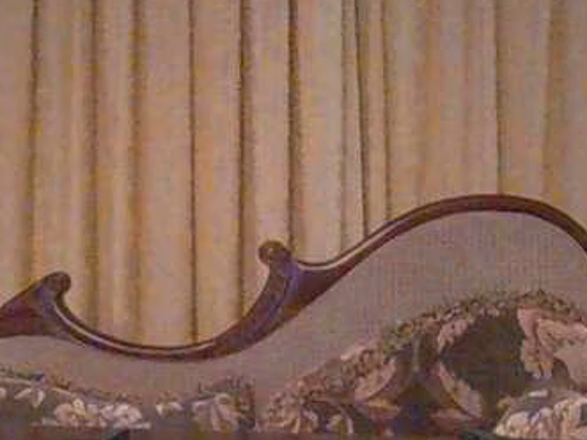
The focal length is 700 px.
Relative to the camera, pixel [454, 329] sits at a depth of 1.38m.
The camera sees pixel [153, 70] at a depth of 2.25m.
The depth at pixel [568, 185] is 2.17m.
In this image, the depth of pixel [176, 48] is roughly 2.25m.
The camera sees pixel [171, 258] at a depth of 2.21m.
